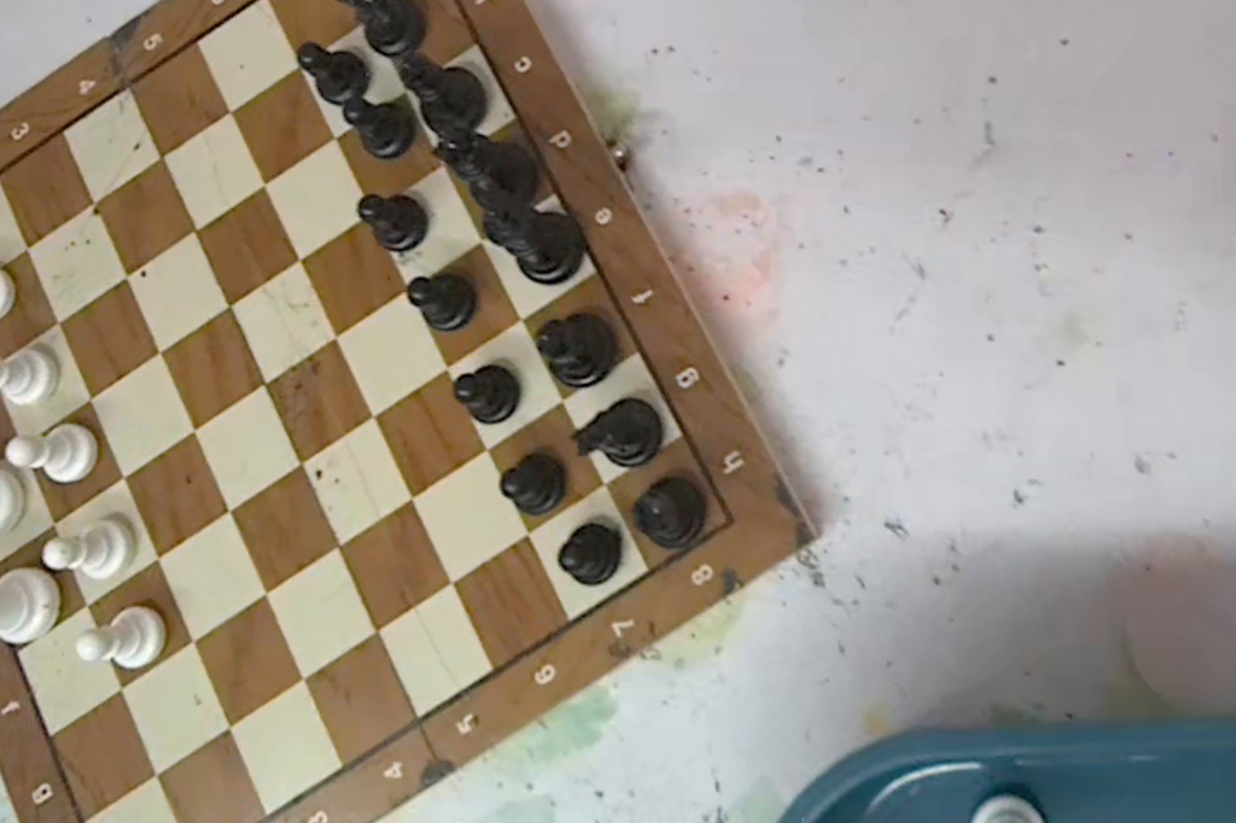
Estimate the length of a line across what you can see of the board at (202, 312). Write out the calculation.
Physical size: about 23.9 cm
Endpoints: (51, 75), (481, 750)
Apparent size = sqrt((481 - 51)^2 + (750 - 75)^2) = 800 px
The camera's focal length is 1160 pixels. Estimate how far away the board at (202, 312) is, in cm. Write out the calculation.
Depth = focal length * physical size / apparent size = 1160 * 23.9 / 800 = 34.7 cm
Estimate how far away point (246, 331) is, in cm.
34.7
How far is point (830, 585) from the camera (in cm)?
32.8
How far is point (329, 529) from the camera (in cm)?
33.5
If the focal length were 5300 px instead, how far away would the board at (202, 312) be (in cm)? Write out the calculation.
Depth = focal length * physical size / apparent size = 5300 * 23.9 / 800 = 158.3 cm
